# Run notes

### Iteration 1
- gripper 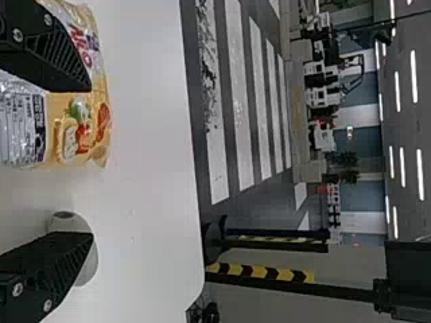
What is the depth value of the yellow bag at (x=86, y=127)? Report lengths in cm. 27
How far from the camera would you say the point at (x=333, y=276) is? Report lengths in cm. 212
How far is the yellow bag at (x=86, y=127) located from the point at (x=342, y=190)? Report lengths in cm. 1503
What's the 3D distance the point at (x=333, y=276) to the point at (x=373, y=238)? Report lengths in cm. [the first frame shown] 1302

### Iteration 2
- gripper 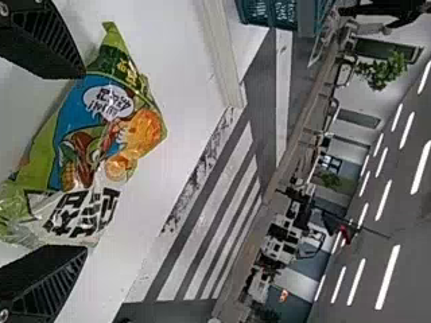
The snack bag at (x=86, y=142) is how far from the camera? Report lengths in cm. 26
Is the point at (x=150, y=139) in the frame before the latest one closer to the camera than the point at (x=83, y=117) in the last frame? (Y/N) N.
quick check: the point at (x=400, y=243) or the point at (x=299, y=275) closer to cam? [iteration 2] point at (x=400, y=243)
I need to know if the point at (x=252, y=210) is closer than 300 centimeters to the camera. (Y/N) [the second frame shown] N.
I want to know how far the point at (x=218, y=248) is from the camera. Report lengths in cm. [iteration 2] 451
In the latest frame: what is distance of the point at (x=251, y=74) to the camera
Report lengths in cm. 305
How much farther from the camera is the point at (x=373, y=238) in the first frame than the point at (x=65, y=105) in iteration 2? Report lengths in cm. 1306
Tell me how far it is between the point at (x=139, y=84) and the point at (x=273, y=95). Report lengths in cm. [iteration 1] 489
